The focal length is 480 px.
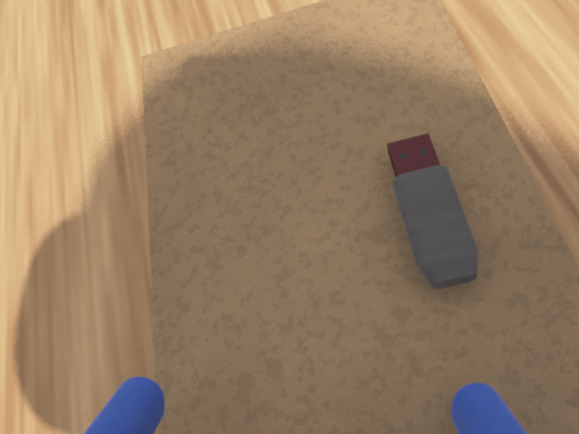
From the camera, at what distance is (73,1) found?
0.820 ft

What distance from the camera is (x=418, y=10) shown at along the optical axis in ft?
0.54

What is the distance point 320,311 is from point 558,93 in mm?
114

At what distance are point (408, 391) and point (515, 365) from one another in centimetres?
2.5

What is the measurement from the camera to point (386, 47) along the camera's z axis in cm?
16.2

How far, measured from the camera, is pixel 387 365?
11.7 cm

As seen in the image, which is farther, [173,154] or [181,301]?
[173,154]

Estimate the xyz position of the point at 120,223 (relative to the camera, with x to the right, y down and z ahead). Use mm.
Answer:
(-62, 2, 180)

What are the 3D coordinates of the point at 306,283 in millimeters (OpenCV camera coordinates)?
(5, 18, 131)

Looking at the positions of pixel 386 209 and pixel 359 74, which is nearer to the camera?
pixel 386 209

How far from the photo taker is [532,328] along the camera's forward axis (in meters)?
0.11

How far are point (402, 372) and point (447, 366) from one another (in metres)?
0.01

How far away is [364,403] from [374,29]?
0.399 ft

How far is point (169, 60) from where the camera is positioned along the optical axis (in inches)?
7.18

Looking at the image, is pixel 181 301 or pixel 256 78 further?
pixel 256 78

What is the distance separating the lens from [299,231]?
0.14 meters

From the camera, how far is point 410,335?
0.12 m
